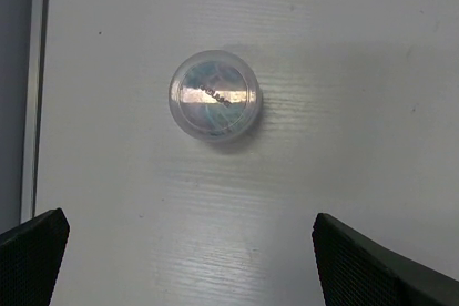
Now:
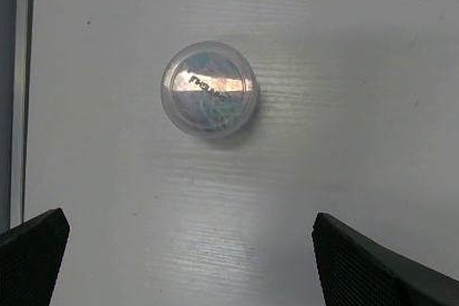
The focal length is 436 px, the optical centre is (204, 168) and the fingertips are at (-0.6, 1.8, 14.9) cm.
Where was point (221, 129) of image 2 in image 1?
[225, 133]
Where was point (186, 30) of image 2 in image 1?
[193, 39]
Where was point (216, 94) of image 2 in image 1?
[221, 100]
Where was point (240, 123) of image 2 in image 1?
[243, 128]
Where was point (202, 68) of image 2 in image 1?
[208, 75]
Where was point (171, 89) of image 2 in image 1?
[178, 95]
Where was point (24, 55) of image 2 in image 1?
[38, 62]
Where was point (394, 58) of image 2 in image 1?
[391, 67]
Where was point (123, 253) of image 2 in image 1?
[129, 254]
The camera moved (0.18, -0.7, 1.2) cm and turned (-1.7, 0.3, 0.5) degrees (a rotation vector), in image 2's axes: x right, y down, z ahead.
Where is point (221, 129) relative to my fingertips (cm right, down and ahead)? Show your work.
Match in image 1: (225, 133)
Lens distortion: small
Corrected for the turn = (225, 133) rotated by (1.7, -0.3, -0.5) degrees = (222, 120)
Parallax in y = 120 - 129 = -9 px, too small to triangulate
Depth by eye ~ 27.1 cm
Right of the camera = (x - centre x) * depth / focal length = (221 - 204) * 27.1 / 436 = 1.1 cm
Down from the camera = (y - centre y) * depth / focal length = (129 - 168) * 27.1 / 436 = -2.4 cm
Offset = (right, down, depth) - fingertips = (1.1, -2.4, 27.1) - (-0.6, 1.8, 14.9) = (1.7, -4.2, 12.2) cm
Would closing now pinch that exact spot? no
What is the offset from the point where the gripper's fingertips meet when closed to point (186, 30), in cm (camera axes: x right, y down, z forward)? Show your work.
Match in image 1: (193, 39)
Lens distortion: small
Corrected for the turn = (193, 39) rotated by (1.7, -0.3, -0.5) degrees = (189, 25)
Parallax in y = 25 - 30 = -5 px, too small to triangulate
Depth by eye ~ 31.8 cm
Right of the camera = (x - centre x) * depth / focal length = (186 - 204) * 31.8 / 436 = -1.3 cm
Down from the camera = (y - centre y) * depth / focal length = (30 - 168) * 31.8 / 436 = -10.1 cm
Offset = (right, down, depth) - fingertips = (-1.3, -10.1, 31.8) - (-0.6, 1.8, 14.9) = (-0.7, -11.9, 16.9) cm
Would closing now pinch that exact spot? no
